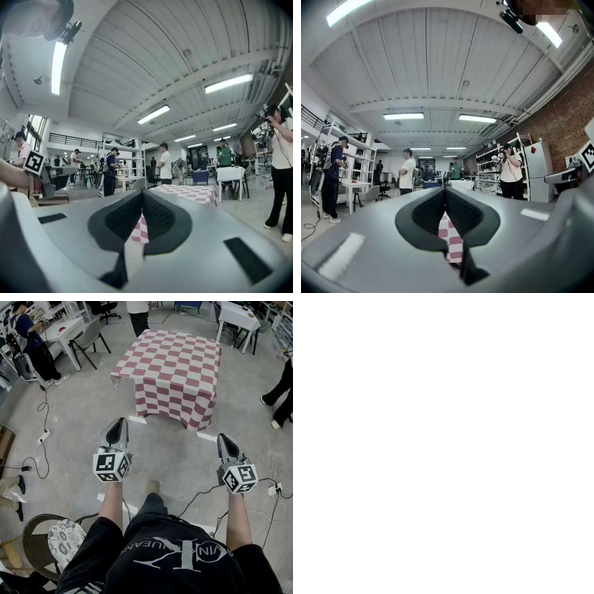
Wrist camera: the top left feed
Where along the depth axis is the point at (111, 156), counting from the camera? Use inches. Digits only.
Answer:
88.8
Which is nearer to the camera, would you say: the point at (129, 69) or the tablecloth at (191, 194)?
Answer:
tablecloth at (191, 194)
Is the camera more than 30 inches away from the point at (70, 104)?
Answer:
Yes.
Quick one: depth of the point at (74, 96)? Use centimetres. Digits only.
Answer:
179.8
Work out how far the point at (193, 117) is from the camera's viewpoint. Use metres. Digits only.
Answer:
3.323
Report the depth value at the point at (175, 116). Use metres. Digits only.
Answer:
3.376
